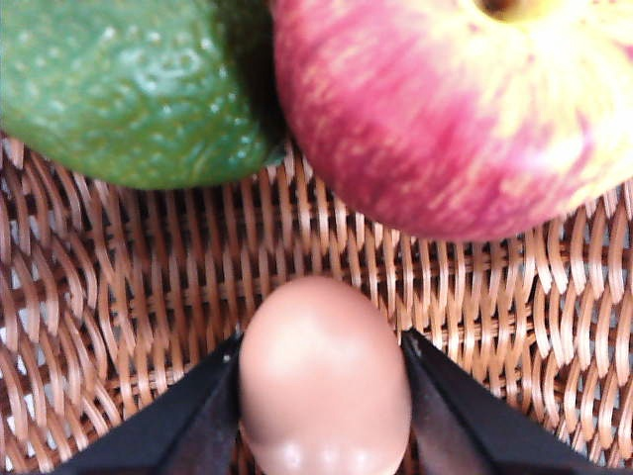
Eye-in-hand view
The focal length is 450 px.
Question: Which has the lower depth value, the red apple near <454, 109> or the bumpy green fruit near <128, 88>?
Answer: The red apple

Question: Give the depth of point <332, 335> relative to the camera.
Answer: 9.8 centimetres

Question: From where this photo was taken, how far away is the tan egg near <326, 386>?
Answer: 9.6 centimetres

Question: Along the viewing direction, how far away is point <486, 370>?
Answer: 14.1 centimetres

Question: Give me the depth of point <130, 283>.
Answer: 13.3 centimetres

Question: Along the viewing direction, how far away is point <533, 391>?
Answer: 13.8 centimetres

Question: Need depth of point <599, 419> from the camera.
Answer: 12.0 centimetres

